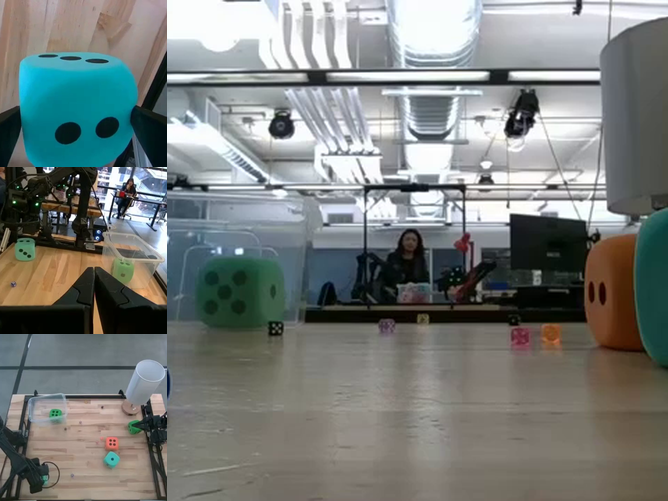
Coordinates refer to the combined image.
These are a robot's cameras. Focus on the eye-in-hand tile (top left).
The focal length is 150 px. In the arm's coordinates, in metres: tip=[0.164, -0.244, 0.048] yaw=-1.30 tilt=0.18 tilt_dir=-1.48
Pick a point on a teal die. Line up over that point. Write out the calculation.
Teal die: pixel (73, 88)
Where the gripper would land: (77, 111)
Gap right in the image ≈ -0.008 m
Gap up in the image ≈ 0.027 m
Image right, in the arm's axes = (cos(yaw), sin(yaw)) = (cos(-1.30), sin(-1.30)) = (0.267, -0.964)
Image up, in the arm's axes = (-sin(yaw), cos(yaw)) = (0.964, 0.267)
Move = gap right × image right + gap up × image up = -0.008 × (0.267, -0.964) + 0.027 × (0.964, 0.267) = (0.024, 0.015) m
Goal = tip + move = (0.164, -0.244) + (0.024, 0.015) = (0.188, -0.229) m
Length of the move = √(0.024² + 0.015²) = 0.028 m
Lined up to begin with (within 0.02 m)? 0.028 ≥ 0.02, so no
